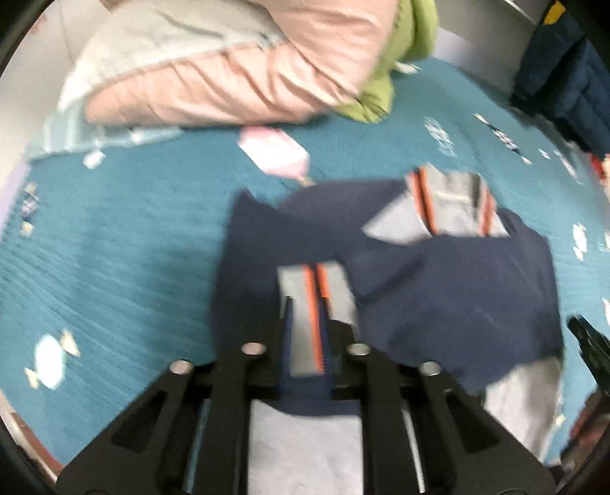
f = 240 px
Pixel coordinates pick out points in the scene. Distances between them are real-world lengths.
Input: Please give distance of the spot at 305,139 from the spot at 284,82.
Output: 3.3 inches
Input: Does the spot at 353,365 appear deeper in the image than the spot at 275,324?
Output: no
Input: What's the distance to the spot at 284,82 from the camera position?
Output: 8.2 inches
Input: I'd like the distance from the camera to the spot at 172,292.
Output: 7.5 inches
